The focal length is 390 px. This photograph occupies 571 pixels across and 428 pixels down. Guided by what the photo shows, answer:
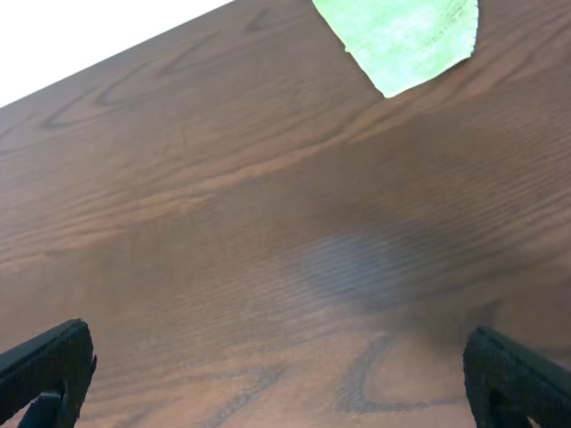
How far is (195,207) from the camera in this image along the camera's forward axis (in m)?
0.39

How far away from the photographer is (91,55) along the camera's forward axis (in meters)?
0.60

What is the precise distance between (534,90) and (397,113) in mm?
119

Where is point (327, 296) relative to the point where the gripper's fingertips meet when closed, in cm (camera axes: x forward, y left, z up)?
(21.2, -3.6, -3.1)

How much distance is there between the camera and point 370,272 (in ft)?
1.01

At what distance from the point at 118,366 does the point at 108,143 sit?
289mm

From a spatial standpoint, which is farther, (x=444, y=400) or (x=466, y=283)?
(x=466, y=283)

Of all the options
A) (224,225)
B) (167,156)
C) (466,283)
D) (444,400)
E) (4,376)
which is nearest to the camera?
(4,376)

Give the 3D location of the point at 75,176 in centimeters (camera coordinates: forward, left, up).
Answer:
(47.4, 26.3, 4.7)

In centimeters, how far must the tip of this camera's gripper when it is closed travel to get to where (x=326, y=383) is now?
20.2

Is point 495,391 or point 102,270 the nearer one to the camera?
point 495,391

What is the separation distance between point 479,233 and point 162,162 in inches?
13.12

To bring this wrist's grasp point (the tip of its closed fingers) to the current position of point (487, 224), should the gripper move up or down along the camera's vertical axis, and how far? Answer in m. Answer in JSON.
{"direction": "up", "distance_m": 0.027}

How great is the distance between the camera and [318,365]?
28.3cm

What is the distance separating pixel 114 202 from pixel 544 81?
447 millimetres

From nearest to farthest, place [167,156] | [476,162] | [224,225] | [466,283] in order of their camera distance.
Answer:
1. [466,283]
2. [476,162]
3. [224,225]
4. [167,156]

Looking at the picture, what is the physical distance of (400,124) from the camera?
373mm

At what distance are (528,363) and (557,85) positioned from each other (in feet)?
1.19

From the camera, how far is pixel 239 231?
36.3 cm

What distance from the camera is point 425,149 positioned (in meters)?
0.35

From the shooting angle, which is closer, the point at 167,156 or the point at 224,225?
the point at 224,225

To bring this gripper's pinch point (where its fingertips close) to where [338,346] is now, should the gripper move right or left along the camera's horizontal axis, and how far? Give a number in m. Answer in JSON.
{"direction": "right", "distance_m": 0.042}

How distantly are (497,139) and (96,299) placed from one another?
395 millimetres

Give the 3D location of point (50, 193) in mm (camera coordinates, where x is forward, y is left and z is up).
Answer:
(471, 293, 26)

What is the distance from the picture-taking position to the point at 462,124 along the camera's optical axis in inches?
13.93

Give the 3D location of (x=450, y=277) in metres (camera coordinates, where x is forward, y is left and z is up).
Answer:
(0.288, -0.122, -0.047)

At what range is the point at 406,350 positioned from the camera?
272 mm
